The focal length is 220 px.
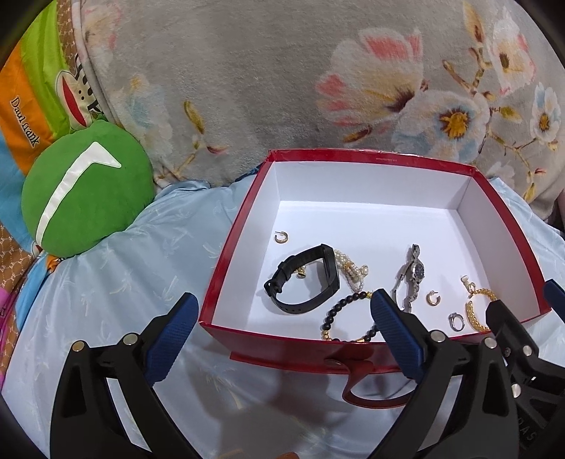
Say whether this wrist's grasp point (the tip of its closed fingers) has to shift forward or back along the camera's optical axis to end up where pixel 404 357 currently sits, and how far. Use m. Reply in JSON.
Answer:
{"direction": "back", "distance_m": 0.063}

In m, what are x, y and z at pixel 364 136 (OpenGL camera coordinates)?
(0.143, 0.161, -0.337)

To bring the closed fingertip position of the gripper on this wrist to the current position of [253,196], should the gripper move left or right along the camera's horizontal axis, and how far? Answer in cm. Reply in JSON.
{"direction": "left", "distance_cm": 3.1}

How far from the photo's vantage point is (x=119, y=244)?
324 millimetres

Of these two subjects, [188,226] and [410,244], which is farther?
[188,226]

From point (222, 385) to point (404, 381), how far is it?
6.73 inches

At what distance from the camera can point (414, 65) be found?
213 millimetres

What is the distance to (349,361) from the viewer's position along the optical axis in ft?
0.397

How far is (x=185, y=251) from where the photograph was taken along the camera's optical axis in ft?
0.972

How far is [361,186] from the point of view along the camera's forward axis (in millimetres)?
299

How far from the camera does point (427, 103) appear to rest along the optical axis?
0.846ft

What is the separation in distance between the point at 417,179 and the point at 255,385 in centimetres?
32.8

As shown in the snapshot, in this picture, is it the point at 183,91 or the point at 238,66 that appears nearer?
the point at 238,66

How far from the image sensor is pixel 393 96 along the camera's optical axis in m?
0.266

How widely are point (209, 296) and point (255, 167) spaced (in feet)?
1.049

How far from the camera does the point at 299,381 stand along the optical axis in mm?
161

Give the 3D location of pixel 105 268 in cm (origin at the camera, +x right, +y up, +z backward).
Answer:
(-30.3, -6.8, -27.8)

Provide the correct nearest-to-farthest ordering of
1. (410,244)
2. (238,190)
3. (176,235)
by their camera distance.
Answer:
1. (410,244)
2. (176,235)
3. (238,190)

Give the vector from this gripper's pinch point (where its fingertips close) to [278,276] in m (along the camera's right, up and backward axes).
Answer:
(-0.004, -0.014, -0.091)

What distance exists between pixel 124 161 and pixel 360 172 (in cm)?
46.0

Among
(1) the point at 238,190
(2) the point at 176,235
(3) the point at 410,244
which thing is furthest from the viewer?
(1) the point at 238,190

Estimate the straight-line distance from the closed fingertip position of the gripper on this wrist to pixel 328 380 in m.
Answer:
0.114

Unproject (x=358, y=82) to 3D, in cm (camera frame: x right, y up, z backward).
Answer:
(11.5, 22.2, -25.9)

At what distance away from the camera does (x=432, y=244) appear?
0.251 m

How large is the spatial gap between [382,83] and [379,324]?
1.084 feet

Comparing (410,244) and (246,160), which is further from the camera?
(246,160)

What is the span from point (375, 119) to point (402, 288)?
0.268 metres
